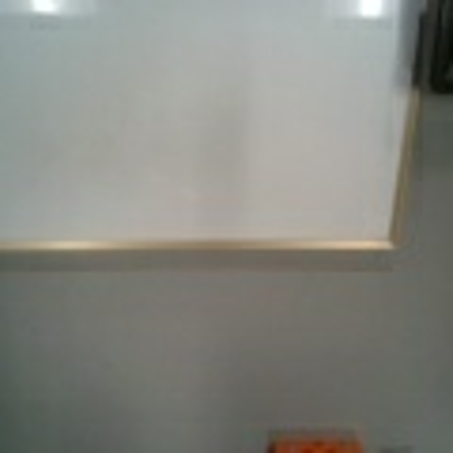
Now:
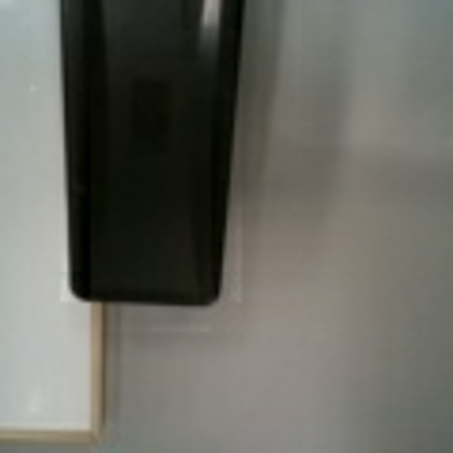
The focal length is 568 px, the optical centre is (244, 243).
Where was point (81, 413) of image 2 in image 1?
[383, 224]
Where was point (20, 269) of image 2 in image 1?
[352, 100]
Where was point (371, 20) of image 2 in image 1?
out of view
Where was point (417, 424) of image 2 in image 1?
out of view
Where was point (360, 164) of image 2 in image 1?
out of view
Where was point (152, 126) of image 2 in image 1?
out of view
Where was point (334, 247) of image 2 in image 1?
out of view
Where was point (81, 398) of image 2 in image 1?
[384, 211]
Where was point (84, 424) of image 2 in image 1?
[385, 234]
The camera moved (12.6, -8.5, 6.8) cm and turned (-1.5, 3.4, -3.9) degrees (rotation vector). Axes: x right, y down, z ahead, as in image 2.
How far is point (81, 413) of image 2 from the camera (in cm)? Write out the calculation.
Same point in image 1: (383, 224)
Lens distortion: small
With the camera's turn undone = (383, 224) rotated by (1.5, -3.4, 3.9) degrees = (349, 218)
Parallax in x = 349 - 81 = 268 px
Pixels from centre = 349 - 244 = 105 px
Depth = (focal length * move right - pixels from centre * move ahead) / parallax = (568 * 12.6 - 105 * 6.8) / 268 = (7156.8 - 714) / 268 = 6442.8 / 268 = 24.0 cm
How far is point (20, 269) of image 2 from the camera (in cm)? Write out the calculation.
Same point in image 1: (352, 100)
Lens distortion: small
With the camera's turn undone = (352, 100) rotated by (1.5, -3.4, 3.9) degrees = (328, 92)
Parallax in x = 328 - 20 = 308 px
Pixels from centre = 328 - 244 = 84 px
Depth = (focal length * move right - pixels from centre * move ahead) / parallax = (568 * 12.6 - 84 * 6.8) / 308 = (7156.8 - 571.2) / 308 = 6585.6 / 308 = 21.4 cm
